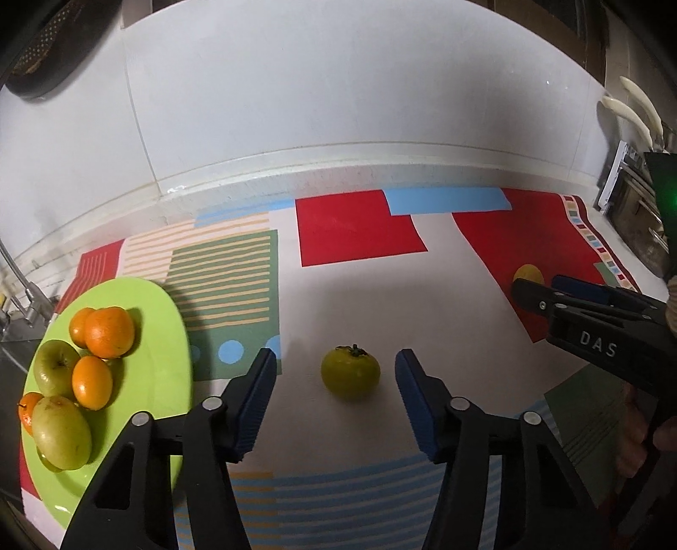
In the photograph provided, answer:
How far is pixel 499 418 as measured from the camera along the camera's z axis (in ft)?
0.218

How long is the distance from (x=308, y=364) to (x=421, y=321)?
7.8 cm

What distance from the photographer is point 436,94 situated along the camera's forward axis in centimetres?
19.8

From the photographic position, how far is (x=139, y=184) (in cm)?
21.1

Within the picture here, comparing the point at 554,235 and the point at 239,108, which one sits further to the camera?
the point at 554,235

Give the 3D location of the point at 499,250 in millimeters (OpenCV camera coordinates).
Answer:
(155, -35, 209)

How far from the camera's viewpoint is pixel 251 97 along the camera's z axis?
18.1cm

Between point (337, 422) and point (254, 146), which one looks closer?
point (337, 422)

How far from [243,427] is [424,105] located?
294 millimetres

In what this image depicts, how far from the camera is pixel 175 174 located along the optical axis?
218 mm

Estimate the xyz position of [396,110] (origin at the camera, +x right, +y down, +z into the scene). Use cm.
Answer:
(6.1, -17.7, 21.1)

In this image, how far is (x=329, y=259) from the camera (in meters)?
0.206

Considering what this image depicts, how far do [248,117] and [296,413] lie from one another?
244 mm

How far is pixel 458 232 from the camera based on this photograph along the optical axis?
0.226m

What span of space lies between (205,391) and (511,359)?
0.645ft

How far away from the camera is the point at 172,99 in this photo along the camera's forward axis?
158mm

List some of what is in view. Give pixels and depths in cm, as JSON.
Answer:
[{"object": "green fruit", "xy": [350, 373], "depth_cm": 12.0}, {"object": "plate", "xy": [169, 339], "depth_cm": 13.9}]
